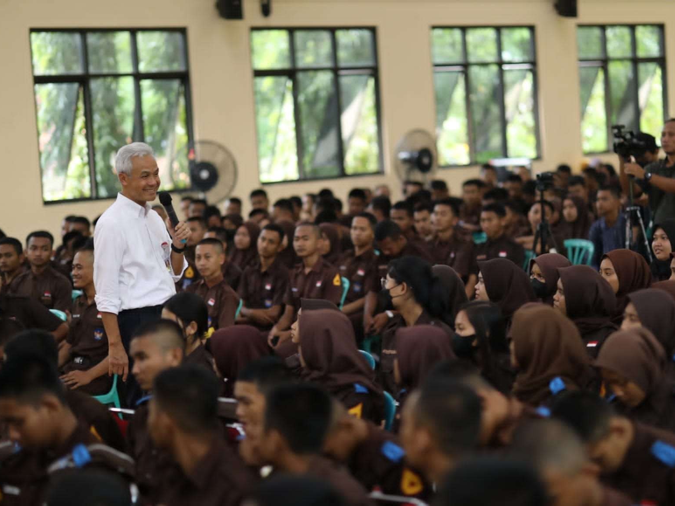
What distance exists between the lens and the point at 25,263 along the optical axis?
43.6 feet

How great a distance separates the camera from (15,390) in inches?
195

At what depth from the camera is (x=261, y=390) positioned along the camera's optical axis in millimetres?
5151

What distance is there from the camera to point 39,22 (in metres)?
18.2

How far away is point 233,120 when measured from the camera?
66.8ft

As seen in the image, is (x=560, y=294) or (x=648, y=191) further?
(x=648, y=191)

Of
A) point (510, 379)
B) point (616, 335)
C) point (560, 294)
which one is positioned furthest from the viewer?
point (560, 294)

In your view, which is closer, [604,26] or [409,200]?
[409,200]

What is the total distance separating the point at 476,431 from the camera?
12.7 ft

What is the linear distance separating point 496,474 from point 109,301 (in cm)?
380

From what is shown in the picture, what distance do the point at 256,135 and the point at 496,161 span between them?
4083mm

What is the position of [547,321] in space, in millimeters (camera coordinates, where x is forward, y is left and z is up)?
(5743, -657, -213)

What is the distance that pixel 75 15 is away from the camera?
18597 mm

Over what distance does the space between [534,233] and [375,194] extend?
20.1ft

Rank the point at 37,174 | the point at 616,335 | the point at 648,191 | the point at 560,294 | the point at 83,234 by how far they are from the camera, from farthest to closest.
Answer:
the point at 37,174, the point at 83,234, the point at 648,191, the point at 560,294, the point at 616,335

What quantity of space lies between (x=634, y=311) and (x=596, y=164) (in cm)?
1728

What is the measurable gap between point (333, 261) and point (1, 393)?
7.57 metres

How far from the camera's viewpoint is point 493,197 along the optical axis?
53.2ft

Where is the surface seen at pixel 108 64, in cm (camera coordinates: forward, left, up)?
(1919, 240, 197)

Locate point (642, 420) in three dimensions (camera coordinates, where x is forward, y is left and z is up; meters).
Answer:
(5.23, -0.87, -0.48)

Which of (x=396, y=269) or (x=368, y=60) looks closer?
(x=396, y=269)

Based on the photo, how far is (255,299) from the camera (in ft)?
38.7

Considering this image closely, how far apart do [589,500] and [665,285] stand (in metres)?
3.75
